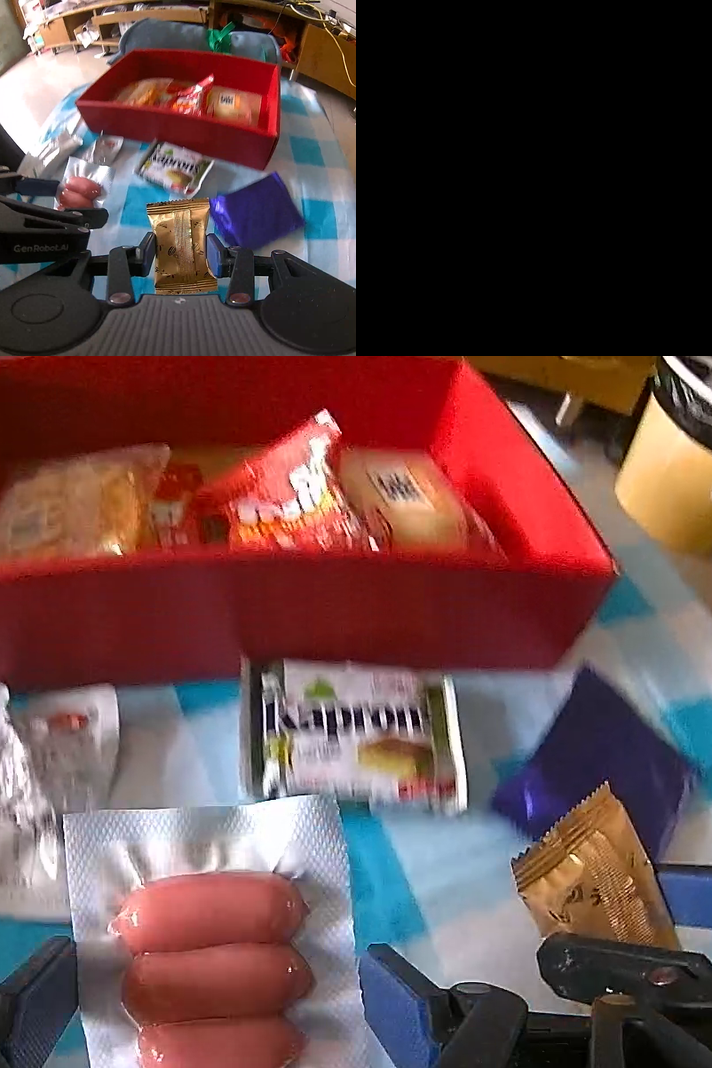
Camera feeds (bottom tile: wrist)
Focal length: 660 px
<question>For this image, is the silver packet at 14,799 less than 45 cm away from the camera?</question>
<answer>Yes</answer>
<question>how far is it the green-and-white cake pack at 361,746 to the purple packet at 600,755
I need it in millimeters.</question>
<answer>Close to 108 mm.</answer>
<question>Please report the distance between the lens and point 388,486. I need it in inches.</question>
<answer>It's about 11.6 in away.</answer>
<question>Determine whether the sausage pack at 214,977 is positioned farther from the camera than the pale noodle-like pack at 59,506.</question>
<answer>No</answer>
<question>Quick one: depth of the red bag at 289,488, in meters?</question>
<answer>About 0.299 m from the camera.</answer>
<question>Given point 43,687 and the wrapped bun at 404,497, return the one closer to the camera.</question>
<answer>I'd say point 43,687.</answer>
